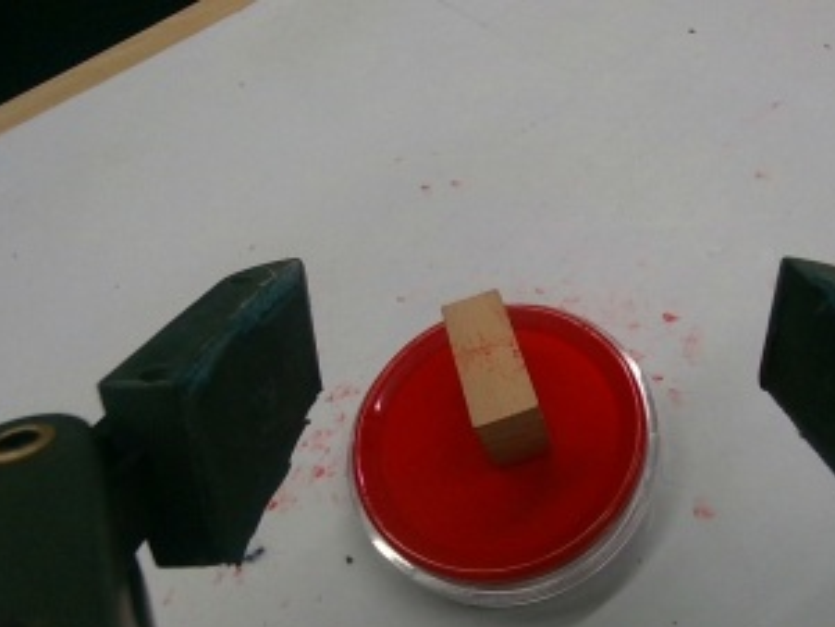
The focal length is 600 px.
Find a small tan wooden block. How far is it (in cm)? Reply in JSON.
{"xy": [509, 423], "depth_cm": 13.2}
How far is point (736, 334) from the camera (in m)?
0.17
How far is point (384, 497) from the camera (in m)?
0.15
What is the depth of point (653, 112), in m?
0.23
